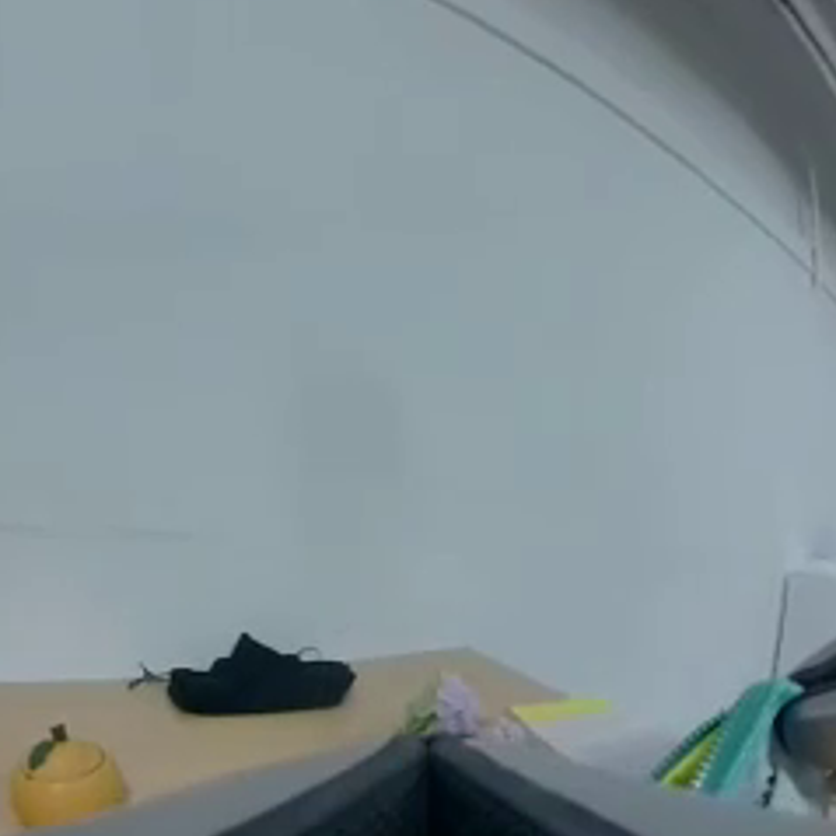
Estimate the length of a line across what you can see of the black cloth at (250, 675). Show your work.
True span ≈ 26.2 cm
Edges: (169, 675), (355, 675)
Span in pixels = 355 - 169 = 186 px
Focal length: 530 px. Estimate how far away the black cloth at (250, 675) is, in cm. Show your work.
Depth = focal length * true span / span in pixels = 530 * 26.2 / 186 = 74.7 cm
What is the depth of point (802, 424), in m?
1.902
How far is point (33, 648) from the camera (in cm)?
62.2
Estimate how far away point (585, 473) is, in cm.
118.0
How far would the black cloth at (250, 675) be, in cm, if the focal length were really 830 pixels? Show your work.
Depth = focal length * true span / span in pixels = 830 * 26.2 / 186 = 116.9 cm
